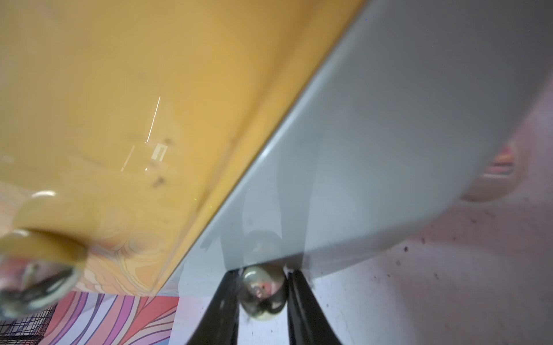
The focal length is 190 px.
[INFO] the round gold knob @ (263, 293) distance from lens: 8.0 cm
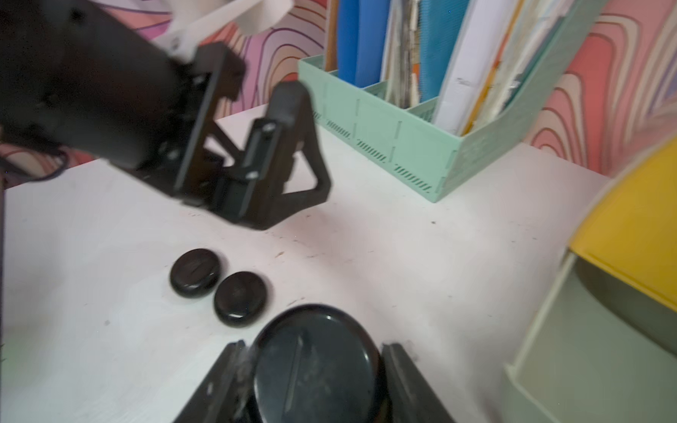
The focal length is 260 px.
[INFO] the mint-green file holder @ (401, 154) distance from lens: 37.5 cm
